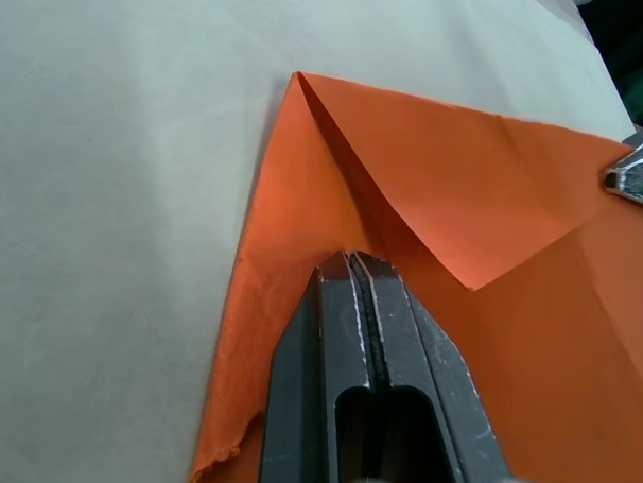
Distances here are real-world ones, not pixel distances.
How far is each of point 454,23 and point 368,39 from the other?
3.75 inches

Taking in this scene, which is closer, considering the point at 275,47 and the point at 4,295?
the point at 4,295

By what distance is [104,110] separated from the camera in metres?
0.086

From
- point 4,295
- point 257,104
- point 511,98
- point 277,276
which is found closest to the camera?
point 4,295

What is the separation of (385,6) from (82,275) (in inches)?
6.64

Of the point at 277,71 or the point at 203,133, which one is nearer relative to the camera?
the point at 203,133

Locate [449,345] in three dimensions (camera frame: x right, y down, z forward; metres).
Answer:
(0.020, 0.017, 0.066)

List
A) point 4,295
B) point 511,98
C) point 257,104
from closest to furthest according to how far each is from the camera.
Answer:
point 4,295 < point 257,104 < point 511,98

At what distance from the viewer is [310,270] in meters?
0.094

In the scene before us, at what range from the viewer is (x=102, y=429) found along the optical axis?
66 millimetres

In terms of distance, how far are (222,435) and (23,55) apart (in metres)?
0.081

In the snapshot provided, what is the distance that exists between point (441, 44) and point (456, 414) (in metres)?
0.196

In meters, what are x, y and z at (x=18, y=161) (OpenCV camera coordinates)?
(-0.054, -0.014, 0.072)

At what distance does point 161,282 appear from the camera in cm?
8.0

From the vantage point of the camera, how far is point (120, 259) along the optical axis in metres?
0.077

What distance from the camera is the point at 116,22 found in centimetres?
9.4

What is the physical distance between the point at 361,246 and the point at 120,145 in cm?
5.9

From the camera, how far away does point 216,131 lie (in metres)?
0.101

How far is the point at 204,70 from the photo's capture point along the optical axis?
0.105 meters

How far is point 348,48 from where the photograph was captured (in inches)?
5.84

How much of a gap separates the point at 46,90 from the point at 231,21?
0.057 m

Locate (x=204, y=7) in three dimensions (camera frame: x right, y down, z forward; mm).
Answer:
(-32, -64, 112)
